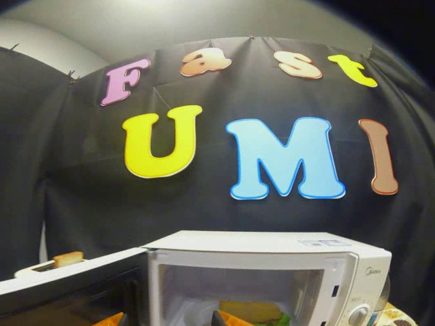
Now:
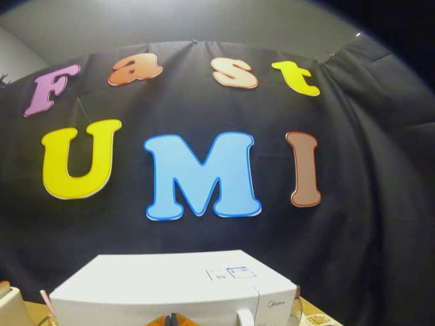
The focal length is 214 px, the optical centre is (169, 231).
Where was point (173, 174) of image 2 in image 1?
[257, 154]
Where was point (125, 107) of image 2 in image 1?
[202, 95]
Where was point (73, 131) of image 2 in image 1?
[154, 116]
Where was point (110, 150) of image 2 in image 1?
[193, 132]
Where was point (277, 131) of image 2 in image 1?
[349, 118]
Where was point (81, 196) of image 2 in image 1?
[165, 175]
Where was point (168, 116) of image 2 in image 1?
[245, 103]
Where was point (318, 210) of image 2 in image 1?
[396, 199]
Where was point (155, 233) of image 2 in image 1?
[239, 212]
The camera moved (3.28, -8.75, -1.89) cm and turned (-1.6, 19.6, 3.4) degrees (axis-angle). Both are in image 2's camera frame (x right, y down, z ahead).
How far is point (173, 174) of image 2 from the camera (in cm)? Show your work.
Same point in image 1: (257, 154)
Lens distortion: too large to triangulate
Depth by eye ≈ 61.7 cm
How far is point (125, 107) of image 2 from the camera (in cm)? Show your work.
Same point in image 1: (202, 95)
Lens distortion: too large to triangulate
Depth by eye ≈ 61.9 cm
